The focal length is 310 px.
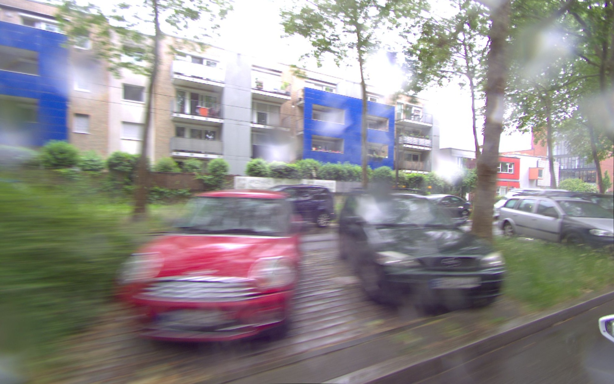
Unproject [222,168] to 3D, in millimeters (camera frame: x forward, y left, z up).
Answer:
(21847, 6065, 1741)

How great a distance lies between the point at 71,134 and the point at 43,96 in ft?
9.15

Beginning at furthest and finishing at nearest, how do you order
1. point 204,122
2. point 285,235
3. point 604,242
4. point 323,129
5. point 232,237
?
point 323,129
point 204,122
point 604,242
point 285,235
point 232,237

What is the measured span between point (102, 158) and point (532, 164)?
2260 inches

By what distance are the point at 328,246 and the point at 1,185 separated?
8474 mm

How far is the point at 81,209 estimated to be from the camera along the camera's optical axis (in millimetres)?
4821

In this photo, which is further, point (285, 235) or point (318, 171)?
point (318, 171)

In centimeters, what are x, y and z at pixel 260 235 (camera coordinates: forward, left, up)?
(353, 55, -44)

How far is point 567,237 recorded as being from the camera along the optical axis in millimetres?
6670

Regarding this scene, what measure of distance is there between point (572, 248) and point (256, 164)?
19582 millimetres

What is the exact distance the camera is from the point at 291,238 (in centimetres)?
380

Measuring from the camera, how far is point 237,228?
3.64 m

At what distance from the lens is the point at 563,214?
809 cm

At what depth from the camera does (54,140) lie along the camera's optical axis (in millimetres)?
17601

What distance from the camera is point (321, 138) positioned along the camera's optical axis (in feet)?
104

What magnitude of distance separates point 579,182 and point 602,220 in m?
69.4

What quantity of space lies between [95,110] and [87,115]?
0.67 meters

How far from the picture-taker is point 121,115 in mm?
23722

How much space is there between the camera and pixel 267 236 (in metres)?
3.52

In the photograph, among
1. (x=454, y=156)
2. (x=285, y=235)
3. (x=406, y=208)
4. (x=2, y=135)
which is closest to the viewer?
(x=285, y=235)

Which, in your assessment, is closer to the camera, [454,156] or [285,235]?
[285,235]

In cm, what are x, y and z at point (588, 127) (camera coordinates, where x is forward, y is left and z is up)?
(2994, -2654, 614)
